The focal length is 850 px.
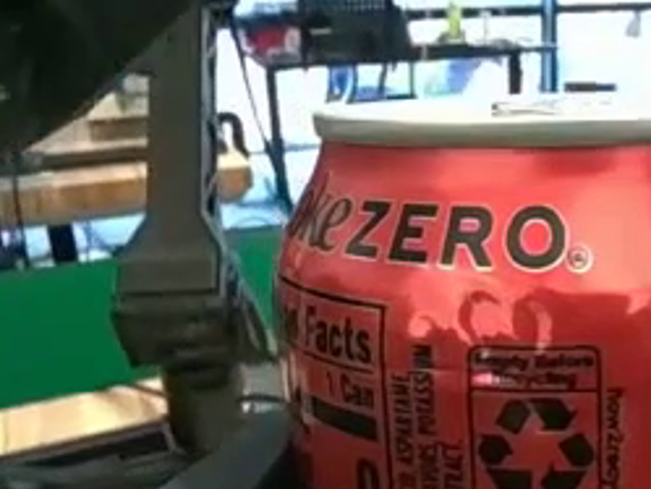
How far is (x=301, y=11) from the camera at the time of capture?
3.902 m

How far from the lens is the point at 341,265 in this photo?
7.8 cm

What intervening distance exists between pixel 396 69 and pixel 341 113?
4251 millimetres

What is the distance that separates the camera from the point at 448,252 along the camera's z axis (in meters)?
0.072

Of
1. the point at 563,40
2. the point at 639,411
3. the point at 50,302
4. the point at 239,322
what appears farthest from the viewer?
the point at 563,40

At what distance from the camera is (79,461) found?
25.33 inches

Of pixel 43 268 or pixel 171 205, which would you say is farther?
pixel 43 268

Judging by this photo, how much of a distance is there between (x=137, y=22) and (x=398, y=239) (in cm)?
17.2

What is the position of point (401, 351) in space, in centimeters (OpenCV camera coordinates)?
(0.7, 0.9, 7.3)

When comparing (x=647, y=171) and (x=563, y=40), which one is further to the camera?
(x=563, y=40)

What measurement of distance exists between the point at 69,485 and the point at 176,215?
7.53 inches

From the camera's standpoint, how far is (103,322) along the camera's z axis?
1451mm

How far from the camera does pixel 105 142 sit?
64.97 inches

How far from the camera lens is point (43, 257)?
150.0 centimetres

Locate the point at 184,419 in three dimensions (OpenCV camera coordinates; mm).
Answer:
(-96, 124, 622)

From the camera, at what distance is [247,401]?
2.079 ft

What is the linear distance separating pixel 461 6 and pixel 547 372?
4594 millimetres
